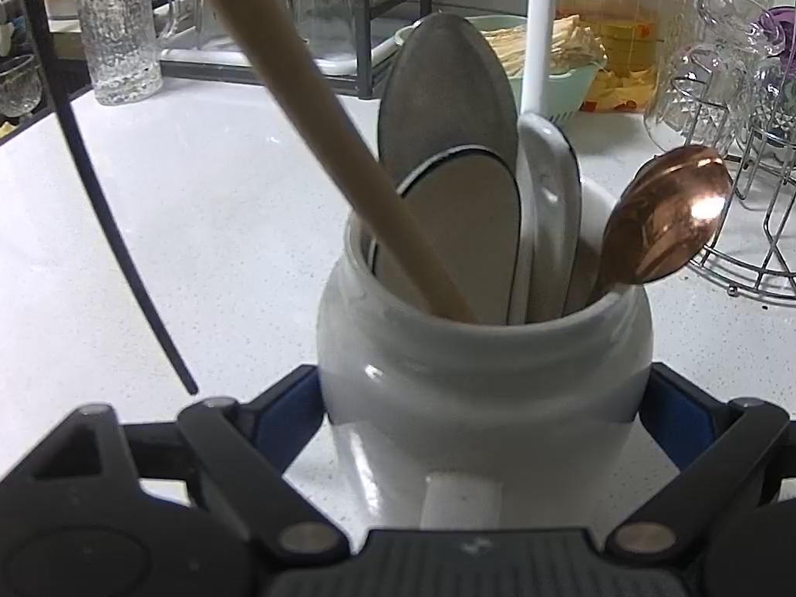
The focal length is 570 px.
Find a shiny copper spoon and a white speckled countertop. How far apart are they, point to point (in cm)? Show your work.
Shiny copper spoon: pixel (671, 214), depth ≈ 9.6 cm
White speckled countertop: pixel (162, 223), depth ≈ 32.5 cm
Difference across the image ≈ 23.3 cm
Depth difference = 32.5 - 9.6 = 22.9 cm
Total distance = √(difference across the image² + depth difference²) = √(23.3² + 22.9²) = 32.7 cm
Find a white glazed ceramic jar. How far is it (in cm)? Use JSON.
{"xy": [482, 377], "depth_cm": 9.2}
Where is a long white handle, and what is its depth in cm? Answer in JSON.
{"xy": [542, 15], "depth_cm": 14.5}
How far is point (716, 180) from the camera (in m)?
0.095
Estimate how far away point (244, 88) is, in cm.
49.7
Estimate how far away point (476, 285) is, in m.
0.106
